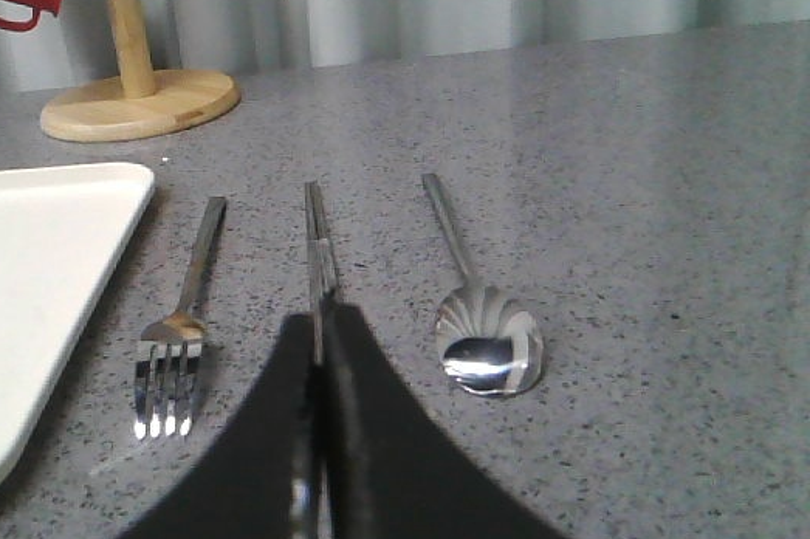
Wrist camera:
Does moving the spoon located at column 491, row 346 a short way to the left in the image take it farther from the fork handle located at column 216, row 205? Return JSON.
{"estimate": "no"}
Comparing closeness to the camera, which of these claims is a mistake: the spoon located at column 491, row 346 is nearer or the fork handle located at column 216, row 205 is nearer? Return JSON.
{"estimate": "the fork handle is nearer"}
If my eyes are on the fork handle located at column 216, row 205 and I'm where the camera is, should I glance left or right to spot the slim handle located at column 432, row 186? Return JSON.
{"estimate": "right"}
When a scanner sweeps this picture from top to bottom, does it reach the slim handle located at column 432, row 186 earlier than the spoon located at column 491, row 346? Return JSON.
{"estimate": "yes"}
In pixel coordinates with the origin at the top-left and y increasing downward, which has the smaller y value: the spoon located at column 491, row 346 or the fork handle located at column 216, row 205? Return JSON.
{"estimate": "the fork handle"}
